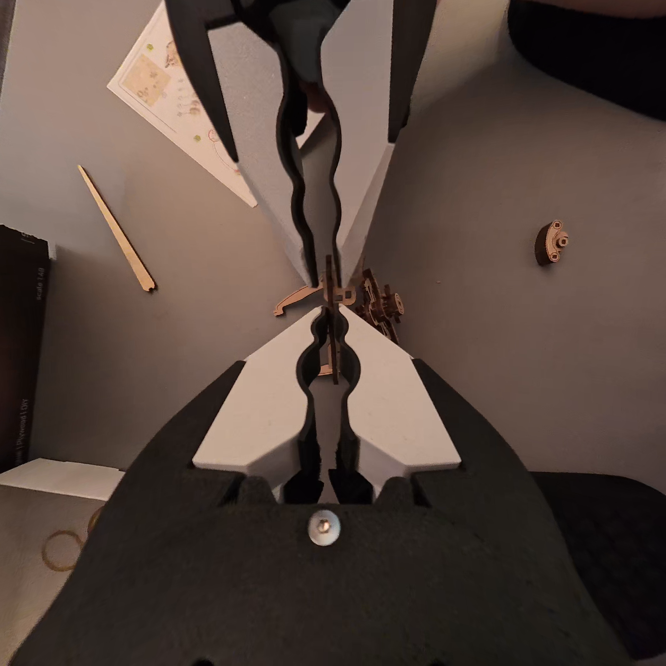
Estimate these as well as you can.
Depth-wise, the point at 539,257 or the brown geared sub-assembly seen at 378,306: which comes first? Pretty sure it's the brown geared sub-assembly seen at 378,306.
